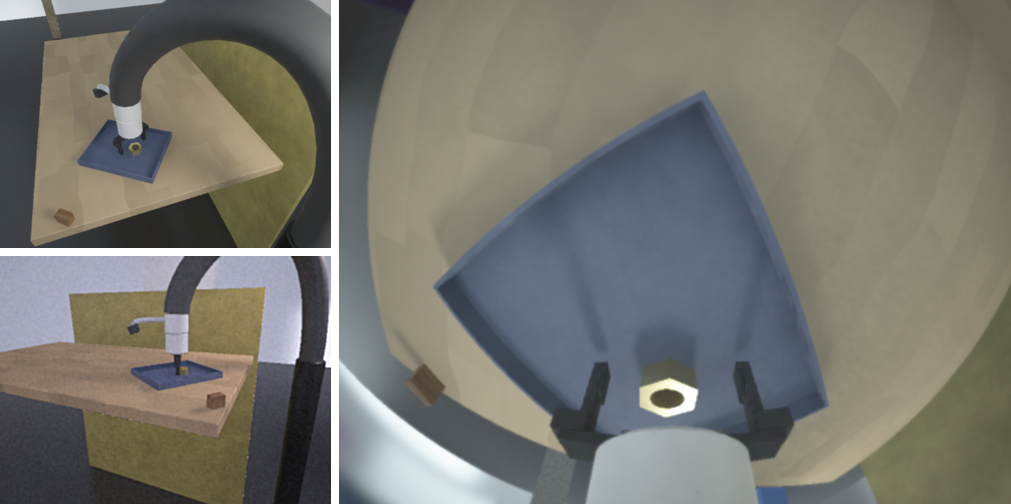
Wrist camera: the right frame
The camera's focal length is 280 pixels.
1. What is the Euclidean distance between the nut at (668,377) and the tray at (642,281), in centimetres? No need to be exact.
5 cm.
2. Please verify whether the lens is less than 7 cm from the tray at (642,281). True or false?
False.
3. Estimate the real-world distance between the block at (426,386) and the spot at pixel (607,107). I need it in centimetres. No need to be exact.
28 cm.
